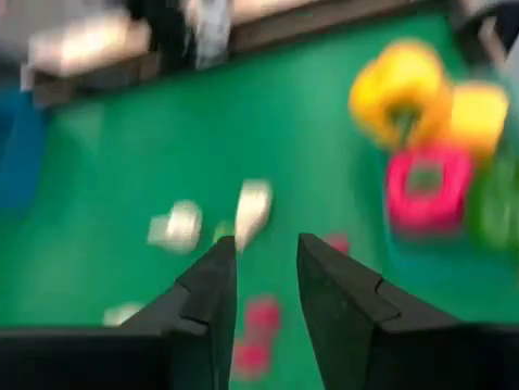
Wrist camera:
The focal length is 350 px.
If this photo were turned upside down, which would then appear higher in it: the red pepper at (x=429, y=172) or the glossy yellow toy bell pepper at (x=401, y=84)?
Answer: The red pepper
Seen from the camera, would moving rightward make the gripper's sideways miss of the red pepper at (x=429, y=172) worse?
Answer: No
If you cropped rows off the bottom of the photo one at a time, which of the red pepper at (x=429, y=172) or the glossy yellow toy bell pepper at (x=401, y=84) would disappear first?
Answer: The red pepper
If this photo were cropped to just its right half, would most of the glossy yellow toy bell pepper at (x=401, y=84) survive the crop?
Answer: Yes
